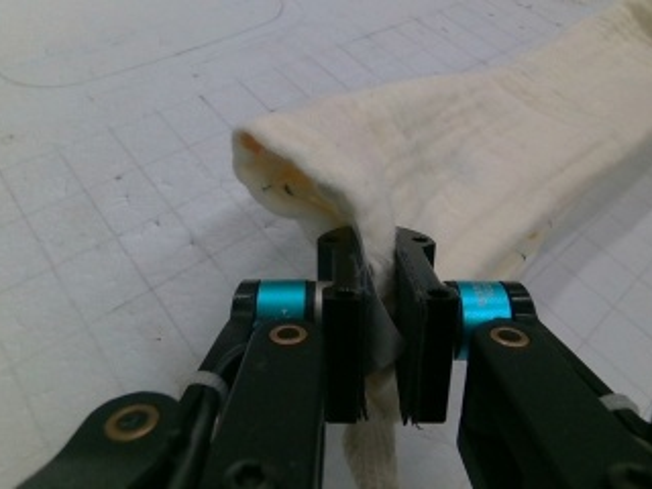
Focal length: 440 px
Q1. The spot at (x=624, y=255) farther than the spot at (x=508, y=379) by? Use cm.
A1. 10.1 centimetres

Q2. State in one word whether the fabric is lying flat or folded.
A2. Folded

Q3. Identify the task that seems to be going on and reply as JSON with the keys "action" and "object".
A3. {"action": "gripping", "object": "cloth"}

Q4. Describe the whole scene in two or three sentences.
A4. A black two-jawed gripper with bright blue cylindrical parts reaches in from the bottom of the view. Between its jaws is part of a cream-coloured cloth that stretches away to the upper right. The surface underneath is pale and marked with a grid of thin lines.

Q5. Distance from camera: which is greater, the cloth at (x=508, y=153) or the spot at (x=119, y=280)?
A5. the cloth at (x=508, y=153)

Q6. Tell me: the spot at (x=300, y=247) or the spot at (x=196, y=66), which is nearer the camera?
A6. the spot at (x=300, y=247)

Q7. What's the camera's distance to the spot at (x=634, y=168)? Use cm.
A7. 19.5 centimetres

